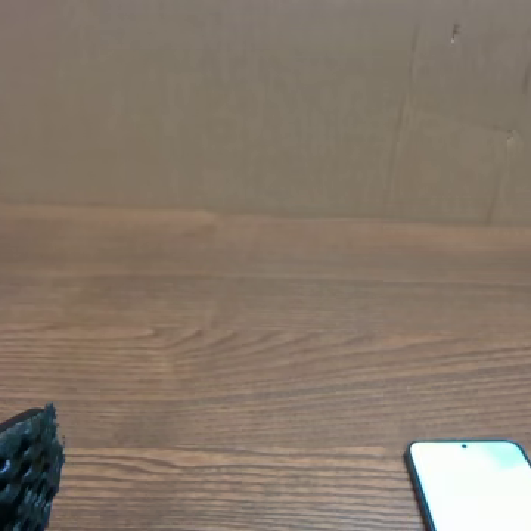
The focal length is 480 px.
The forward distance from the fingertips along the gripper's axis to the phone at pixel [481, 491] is 119mm.
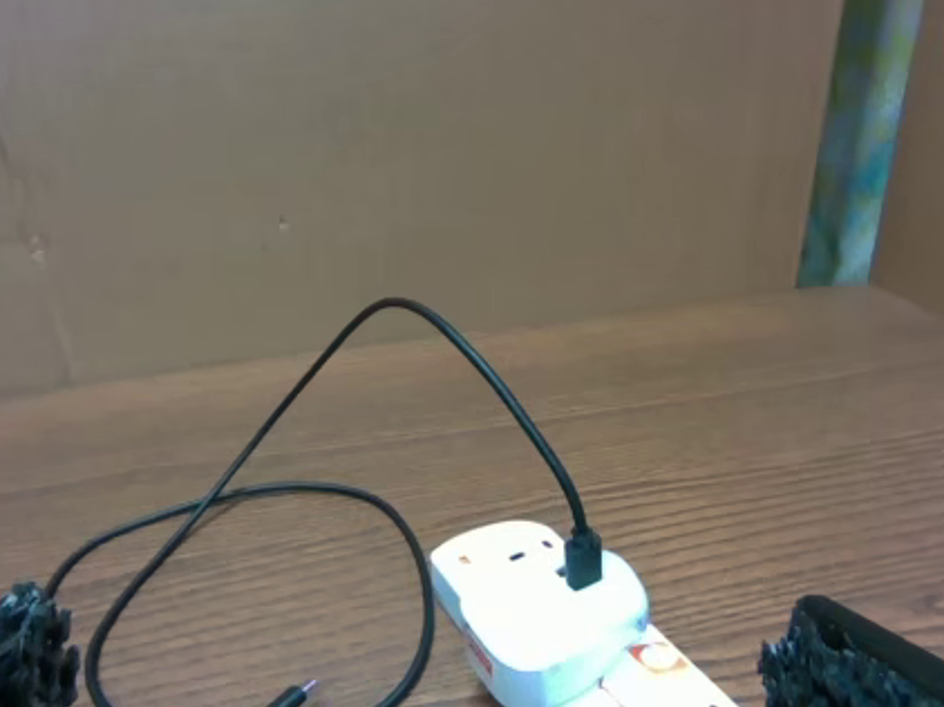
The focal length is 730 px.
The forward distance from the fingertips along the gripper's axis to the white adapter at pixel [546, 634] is 123mm.
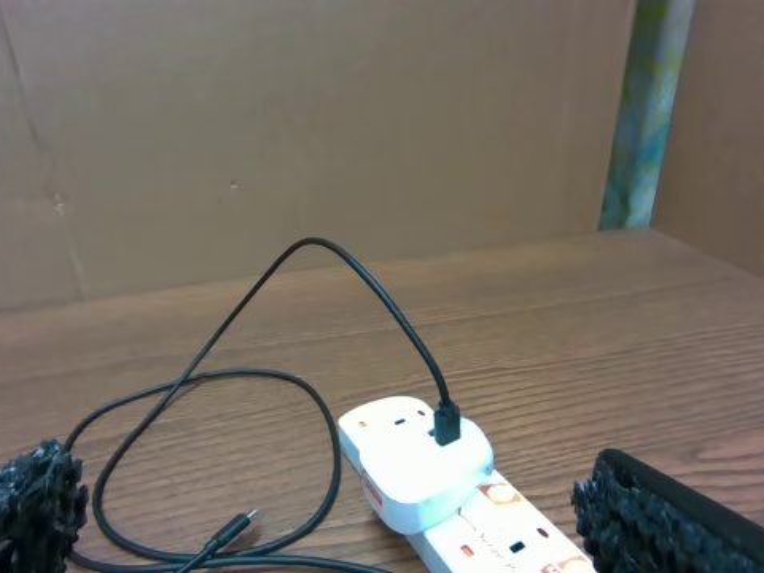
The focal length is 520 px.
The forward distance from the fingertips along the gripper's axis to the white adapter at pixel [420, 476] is 123mm.
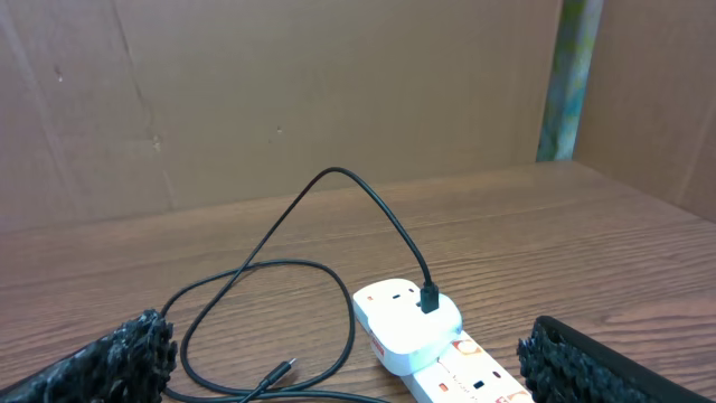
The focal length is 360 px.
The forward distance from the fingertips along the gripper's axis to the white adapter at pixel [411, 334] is 124mm.
